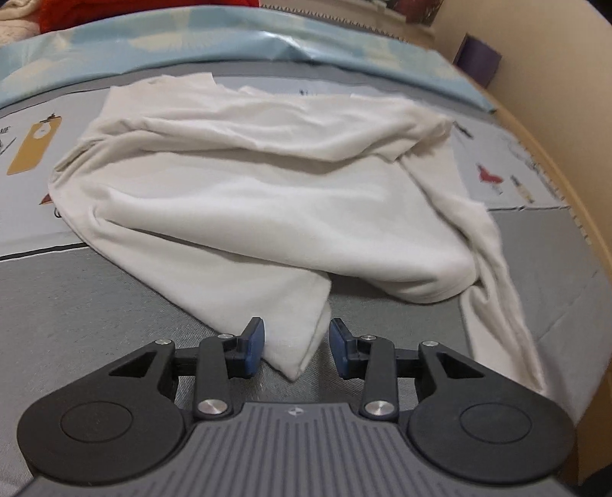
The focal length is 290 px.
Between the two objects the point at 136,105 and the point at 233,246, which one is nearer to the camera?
the point at 233,246

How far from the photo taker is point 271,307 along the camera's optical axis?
176mm

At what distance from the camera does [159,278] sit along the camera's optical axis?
0.588ft

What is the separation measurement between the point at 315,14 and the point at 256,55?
762mm

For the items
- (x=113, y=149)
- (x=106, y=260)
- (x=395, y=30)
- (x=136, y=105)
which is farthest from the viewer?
(x=395, y=30)

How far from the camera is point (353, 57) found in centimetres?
50.1

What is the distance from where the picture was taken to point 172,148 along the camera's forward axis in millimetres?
231

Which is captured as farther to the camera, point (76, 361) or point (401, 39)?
point (401, 39)

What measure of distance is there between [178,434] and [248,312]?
0.407 ft

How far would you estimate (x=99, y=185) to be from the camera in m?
0.195

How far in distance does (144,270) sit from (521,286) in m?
0.397

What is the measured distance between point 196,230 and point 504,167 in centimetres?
59.4

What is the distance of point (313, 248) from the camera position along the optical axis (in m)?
0.184

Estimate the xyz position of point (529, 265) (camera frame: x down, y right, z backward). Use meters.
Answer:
(0.012, 0.326, -0.304)

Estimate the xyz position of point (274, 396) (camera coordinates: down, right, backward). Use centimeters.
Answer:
(8.2, -1.4, -15.3)

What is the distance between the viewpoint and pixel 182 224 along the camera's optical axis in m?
0.183

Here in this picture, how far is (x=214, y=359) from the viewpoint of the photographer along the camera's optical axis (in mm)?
84

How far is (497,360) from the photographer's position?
202 mm

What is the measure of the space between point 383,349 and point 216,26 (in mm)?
665

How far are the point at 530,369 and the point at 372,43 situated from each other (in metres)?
0.821

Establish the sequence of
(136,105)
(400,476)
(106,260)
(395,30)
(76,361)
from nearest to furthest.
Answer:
(400,476) → (76,361) → (106,260) → (136,105) → (395,30)

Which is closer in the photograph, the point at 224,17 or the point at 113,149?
the point at 113,149

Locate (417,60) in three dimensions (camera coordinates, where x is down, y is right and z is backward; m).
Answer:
(-0.613, 0.371, -0.675)
